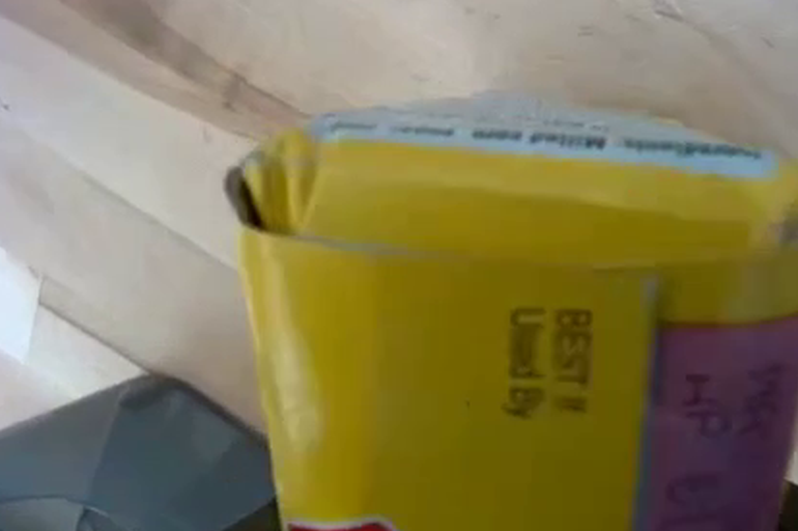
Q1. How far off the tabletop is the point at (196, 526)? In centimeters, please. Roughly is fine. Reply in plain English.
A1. Measured up from the tabletop, the point at (196, 526) is at 4cm.

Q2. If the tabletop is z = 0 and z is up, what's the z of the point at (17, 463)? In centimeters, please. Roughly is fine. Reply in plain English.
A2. The point at (17, 463) is 6cm above the tabletop.

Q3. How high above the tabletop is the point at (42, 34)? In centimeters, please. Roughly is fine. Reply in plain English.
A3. Measured up from the tabletop, the point at (42, 34) is at 0cm.

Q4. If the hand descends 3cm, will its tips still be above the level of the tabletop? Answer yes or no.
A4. Yes

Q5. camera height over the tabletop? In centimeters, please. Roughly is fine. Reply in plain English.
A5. The camera is 16cm above the tabletop.

